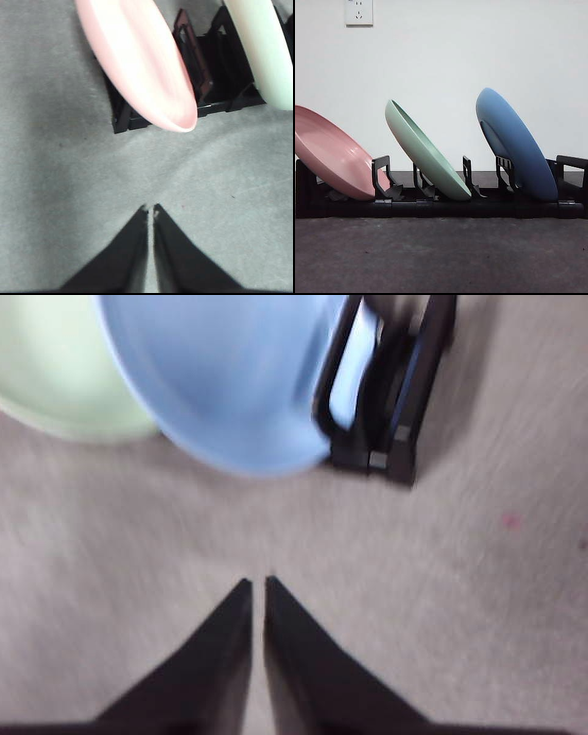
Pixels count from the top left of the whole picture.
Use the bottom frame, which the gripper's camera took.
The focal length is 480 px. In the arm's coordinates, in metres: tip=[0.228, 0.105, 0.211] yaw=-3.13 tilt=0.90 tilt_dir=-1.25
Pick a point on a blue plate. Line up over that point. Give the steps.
Blue plate: at (218, 344)
Where the gripper would land: (366, 668)
Offset right in the picture: about -0.057 m
Offset up in the picture: about 0.173 m
Picture right, in the arm's axes = (cos(yaw), sin(yaw)) = (cos(-3.13), sin(-3.13)) = (-1.000, -0.012)
Picture up, in the arm's axes = (-sin(yaw), cos(yaw)) = (0.012, -1.000)
Move = offset right * picture right + offset up * picture up = -0.057 * (-1.000, -0.012) + 0.173 * (0.012, -1.000) = (0.059, -0.172) m
New position = tip + move = (0.228, 0.105) + (0.059, -0.172) = (0.287, -0.067) m
Distance to move = sqrt(0.059^2 + (-0.172)^2) = 0.182 m
Already lined up (within 0.02 m)? 0.182 >= 0.02, so no
